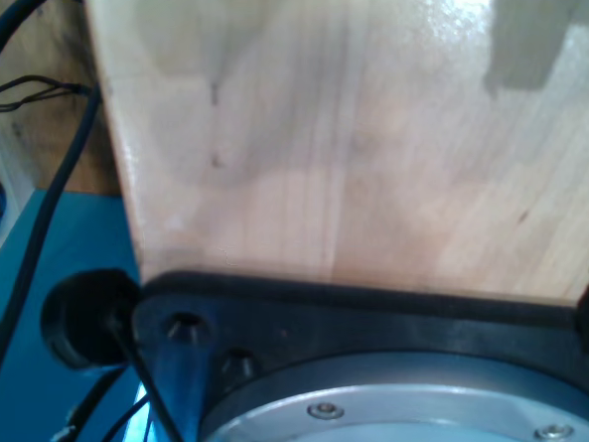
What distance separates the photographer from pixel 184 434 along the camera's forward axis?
162mm

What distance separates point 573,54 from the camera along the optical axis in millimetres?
92

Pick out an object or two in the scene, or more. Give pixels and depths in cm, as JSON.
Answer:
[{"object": "wooden board", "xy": [361, 136], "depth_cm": 10.5}]

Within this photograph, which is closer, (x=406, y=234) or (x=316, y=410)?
(x=406, y=234)

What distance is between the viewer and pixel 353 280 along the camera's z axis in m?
0.132

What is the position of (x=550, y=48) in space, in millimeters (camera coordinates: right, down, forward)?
(39, -26, 92)

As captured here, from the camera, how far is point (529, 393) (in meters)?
0.132

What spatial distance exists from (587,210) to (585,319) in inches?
1.23

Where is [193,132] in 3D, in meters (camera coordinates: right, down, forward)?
(-0.018, -0.016, 0.107)

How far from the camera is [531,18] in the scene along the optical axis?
0.089 meters

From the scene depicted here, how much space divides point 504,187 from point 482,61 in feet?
0.087

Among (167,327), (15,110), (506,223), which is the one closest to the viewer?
(506,223)

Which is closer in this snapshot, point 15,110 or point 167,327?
point 167,327

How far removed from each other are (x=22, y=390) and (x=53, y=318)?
0.907m

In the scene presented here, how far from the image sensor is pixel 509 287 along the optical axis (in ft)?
0.426

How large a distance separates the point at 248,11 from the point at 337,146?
1.10 inches

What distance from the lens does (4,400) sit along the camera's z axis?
933 millimetres

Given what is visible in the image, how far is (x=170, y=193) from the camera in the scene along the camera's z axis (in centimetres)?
11.7
